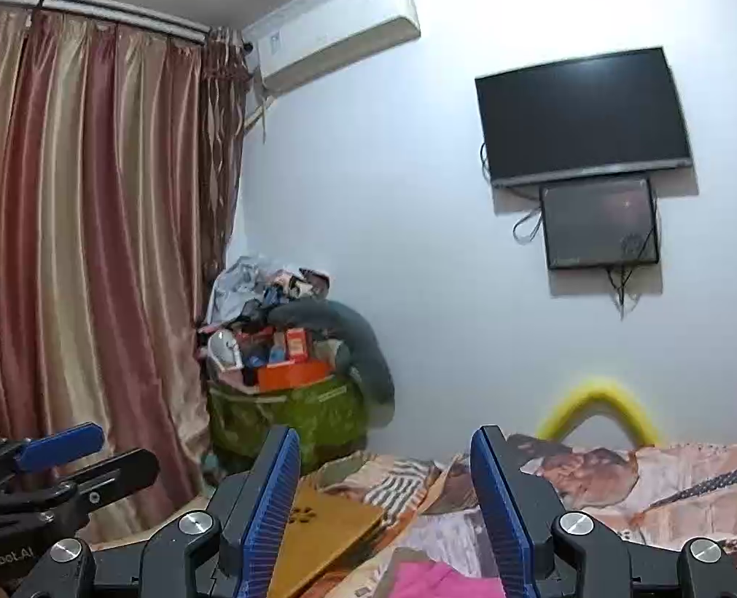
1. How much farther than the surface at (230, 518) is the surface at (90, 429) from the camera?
About 0.5 feet.
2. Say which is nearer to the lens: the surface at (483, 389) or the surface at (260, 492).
The surface at (260, 492).
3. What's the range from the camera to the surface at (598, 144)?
About 4.3 feet.
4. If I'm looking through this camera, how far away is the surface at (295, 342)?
About 5.7 feet.
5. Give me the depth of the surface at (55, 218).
About 4.8 feet.
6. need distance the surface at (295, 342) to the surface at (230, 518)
About 5.6 feet.
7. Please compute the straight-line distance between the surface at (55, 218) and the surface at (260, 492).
About 6.2 feet.
